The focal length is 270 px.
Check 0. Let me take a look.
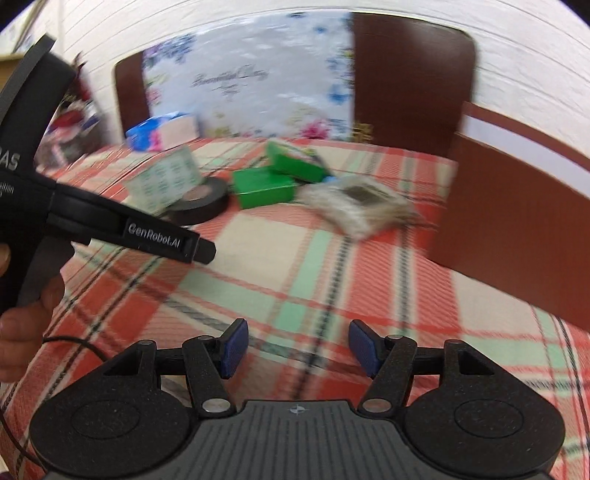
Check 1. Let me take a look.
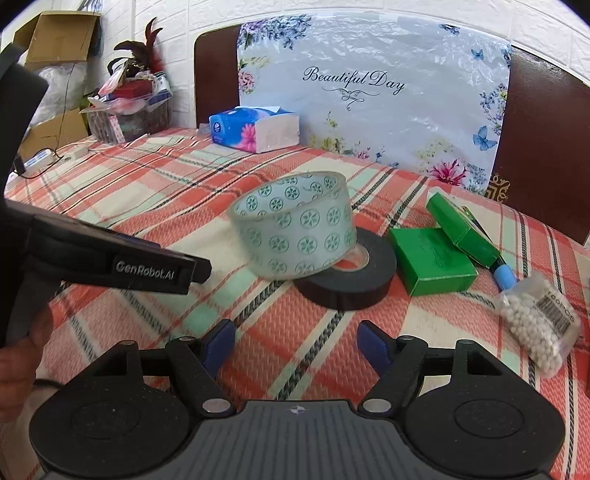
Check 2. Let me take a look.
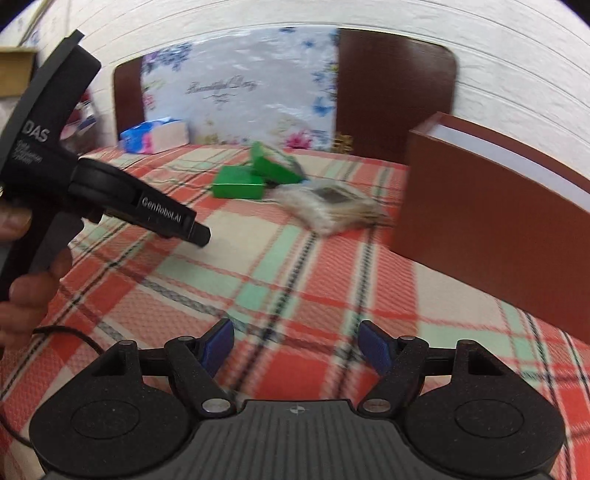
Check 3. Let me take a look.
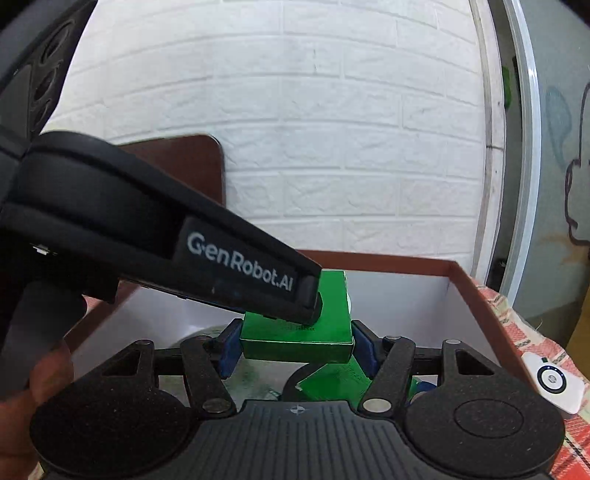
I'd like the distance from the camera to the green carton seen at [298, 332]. Approximately 11.2 centimeters
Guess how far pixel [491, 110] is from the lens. Approximately 36.8 centimeters
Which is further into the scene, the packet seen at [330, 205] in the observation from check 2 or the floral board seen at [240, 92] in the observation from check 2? The floral board
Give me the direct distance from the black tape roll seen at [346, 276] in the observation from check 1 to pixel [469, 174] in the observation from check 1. Approximately 30.3 centimeters
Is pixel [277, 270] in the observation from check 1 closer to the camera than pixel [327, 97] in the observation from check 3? Yes
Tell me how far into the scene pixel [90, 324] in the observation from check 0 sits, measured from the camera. Approximately 15.8 centimeters
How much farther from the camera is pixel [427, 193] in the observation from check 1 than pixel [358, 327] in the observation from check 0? 18.7 centimeters
